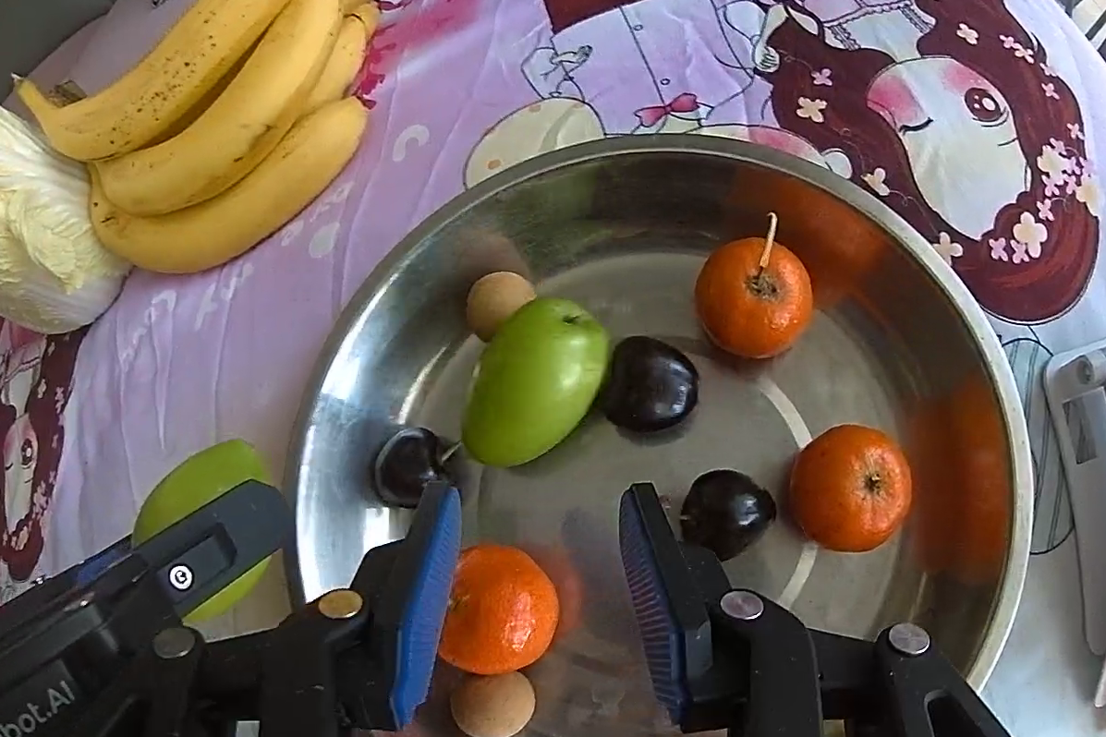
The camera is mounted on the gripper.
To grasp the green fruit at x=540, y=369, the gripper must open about 0.037 m.
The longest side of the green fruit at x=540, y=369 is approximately 0.056 m.
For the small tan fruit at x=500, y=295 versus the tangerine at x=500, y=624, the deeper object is the small tan fruit.
